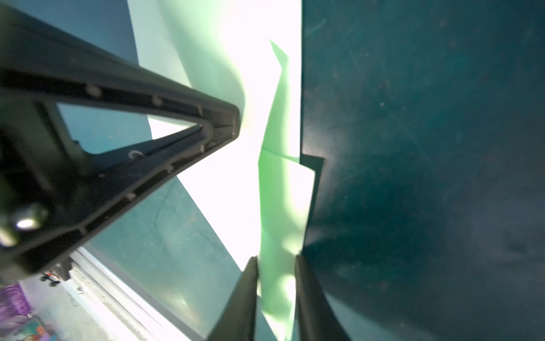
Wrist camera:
Pixel (375, 322) is at a depth of 86 millimetres.
The estimated depth of pixel (222, 115) from the camera is 79 millimetres.
From the lens, pixel (427, 108) is about 60 millimetres away.
In camera coordinates, pixel (420, 179) has a depth of 65 millimetres.
Out of pixel (211, 293) and pixel (442, 304), closest to the camera is pixel (442, 304).
The z-distance from the camera to pixel (161, 97) is 61 millimetres.
The straight-line distance between pixel (427, 108) and pixel (222, 115) is 72 millimetres.
